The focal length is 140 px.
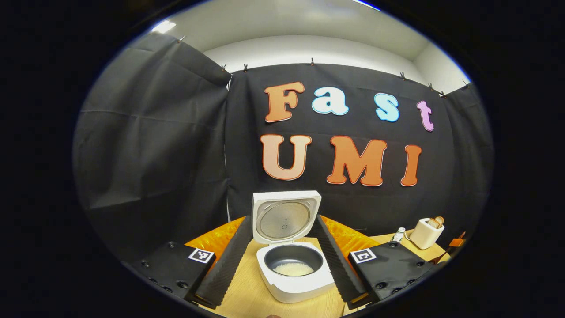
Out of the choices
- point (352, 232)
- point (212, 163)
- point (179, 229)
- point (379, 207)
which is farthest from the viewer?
point (212, 163)

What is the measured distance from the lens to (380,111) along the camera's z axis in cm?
67.7

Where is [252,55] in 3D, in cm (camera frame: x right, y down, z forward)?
(-27.2, -109.8, 94.1)

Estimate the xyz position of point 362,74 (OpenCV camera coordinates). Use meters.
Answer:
(0.573, -0.692, 0.705)

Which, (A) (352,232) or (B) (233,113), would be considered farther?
(B) (233,113)

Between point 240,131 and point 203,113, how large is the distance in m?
0.318

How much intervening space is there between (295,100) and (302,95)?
0.061 meters

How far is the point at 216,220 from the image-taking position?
0.838 metres

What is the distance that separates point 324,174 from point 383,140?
437 mm

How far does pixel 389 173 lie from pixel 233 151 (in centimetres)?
105.3

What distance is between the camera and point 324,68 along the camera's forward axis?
0.805m

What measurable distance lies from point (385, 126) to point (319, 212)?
72.2cm

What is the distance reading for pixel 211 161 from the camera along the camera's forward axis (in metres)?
0.849

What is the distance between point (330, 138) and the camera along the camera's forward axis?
0.790m

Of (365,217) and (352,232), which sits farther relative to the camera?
(365,217)

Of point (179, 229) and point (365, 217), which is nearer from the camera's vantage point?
point (179, 229)

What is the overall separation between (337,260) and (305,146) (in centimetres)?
79.8

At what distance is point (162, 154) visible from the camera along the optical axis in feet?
1.600

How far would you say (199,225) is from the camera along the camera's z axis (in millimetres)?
684

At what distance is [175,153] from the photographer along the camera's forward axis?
57.1 cm

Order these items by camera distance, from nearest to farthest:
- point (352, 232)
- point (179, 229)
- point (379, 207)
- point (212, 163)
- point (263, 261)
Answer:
1. point (352, 232)
2. point (263, 261)
3. point (179, 229)
4. point (379, 207)
5. point (212, 163)

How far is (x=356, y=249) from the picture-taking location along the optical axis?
0.073 meters

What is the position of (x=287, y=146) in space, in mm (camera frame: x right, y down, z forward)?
(34, -100, 880)
